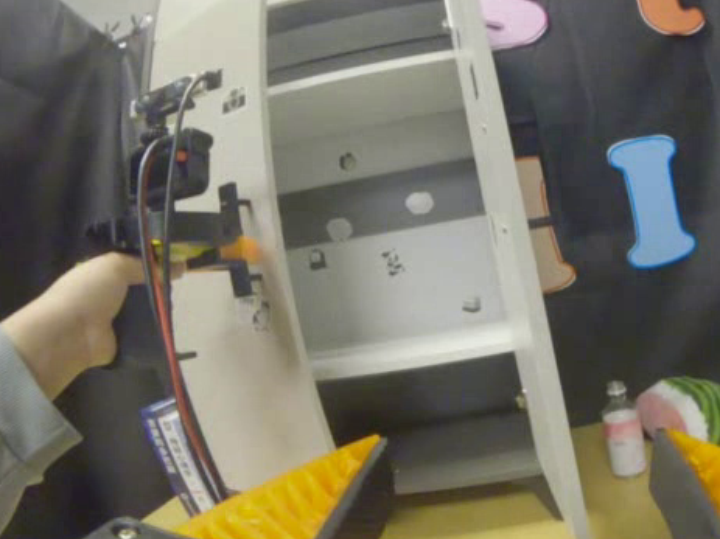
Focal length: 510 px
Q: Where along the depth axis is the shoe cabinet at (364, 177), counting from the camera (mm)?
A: Roughly 955 mm
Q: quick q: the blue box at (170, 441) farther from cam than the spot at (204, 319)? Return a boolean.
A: True
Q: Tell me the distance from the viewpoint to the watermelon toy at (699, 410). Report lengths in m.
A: Roughly 0.639 m
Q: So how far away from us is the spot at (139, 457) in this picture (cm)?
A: Roughly 118.6 cm
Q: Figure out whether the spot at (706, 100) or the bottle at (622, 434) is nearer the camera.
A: The bottle at (622, 434)
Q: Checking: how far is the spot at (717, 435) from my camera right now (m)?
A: Roughly 0.603 m
